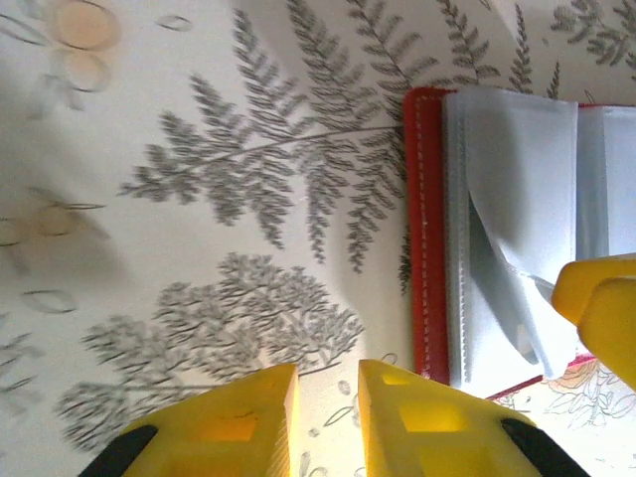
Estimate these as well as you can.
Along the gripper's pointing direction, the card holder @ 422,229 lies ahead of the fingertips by 4 centimetres.
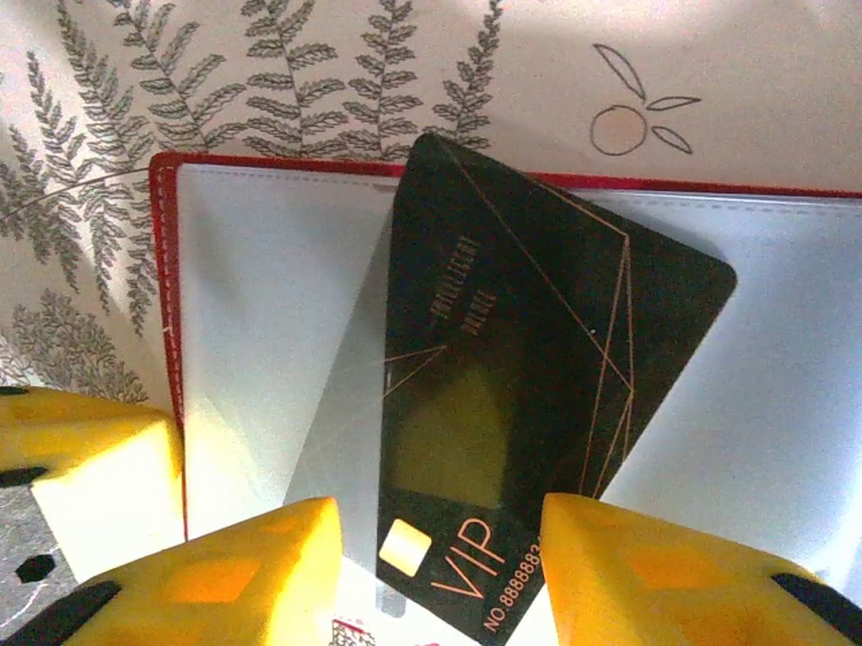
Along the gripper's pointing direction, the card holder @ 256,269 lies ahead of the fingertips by 3 centimetres.
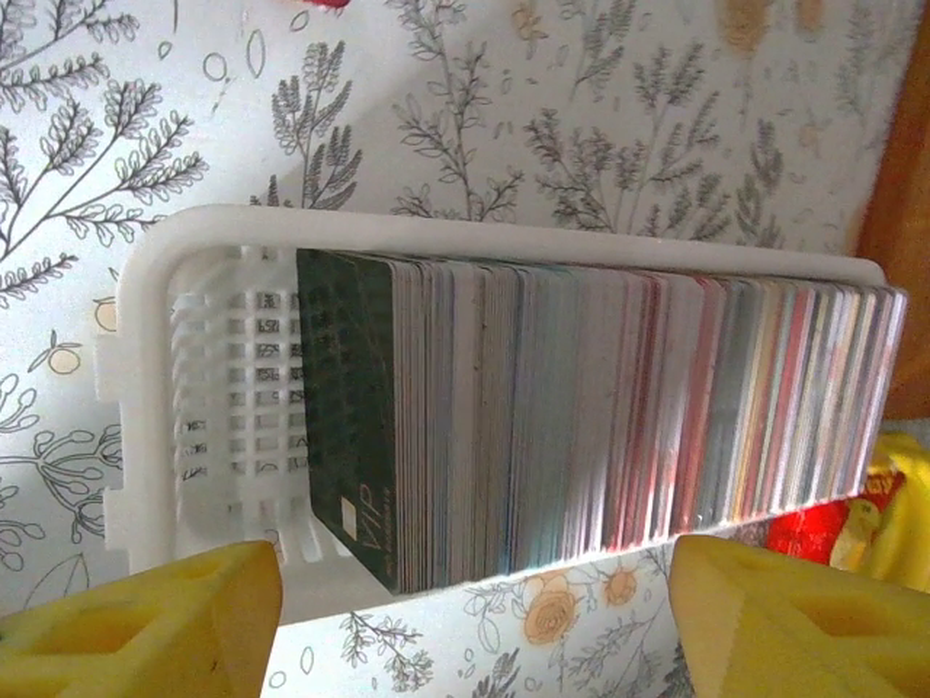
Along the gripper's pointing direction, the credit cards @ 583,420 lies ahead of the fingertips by 6 centimetres.
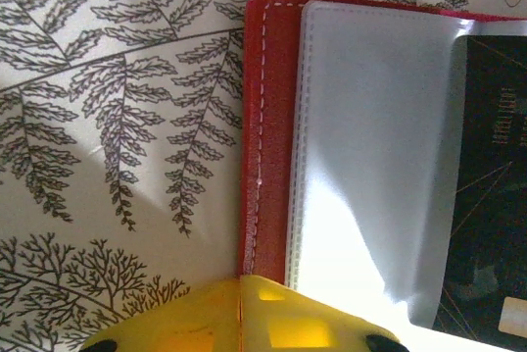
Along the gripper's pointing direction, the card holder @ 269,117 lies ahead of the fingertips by 1 centimetre.
